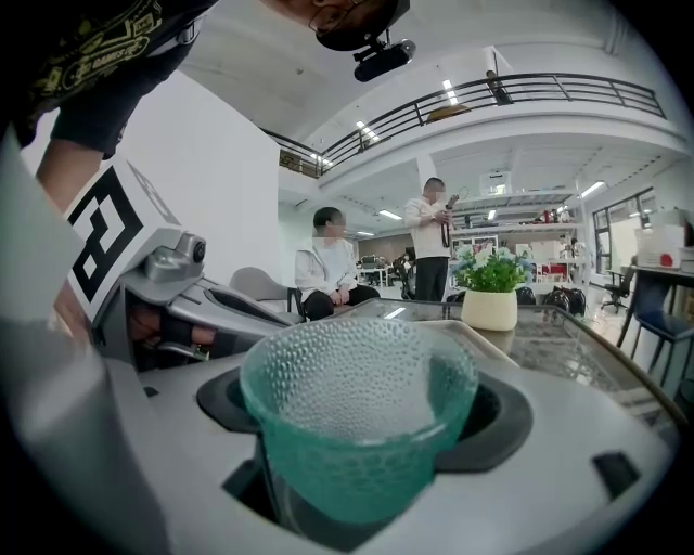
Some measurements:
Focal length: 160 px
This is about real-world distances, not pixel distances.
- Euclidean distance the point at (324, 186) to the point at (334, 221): 275 centimetres
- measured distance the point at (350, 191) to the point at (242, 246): 321 centimetres
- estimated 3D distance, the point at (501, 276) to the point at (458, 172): 394 centimetres
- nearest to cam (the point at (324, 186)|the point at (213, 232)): The point at (213, 232)
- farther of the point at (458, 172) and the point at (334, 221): The point at (458, 172)
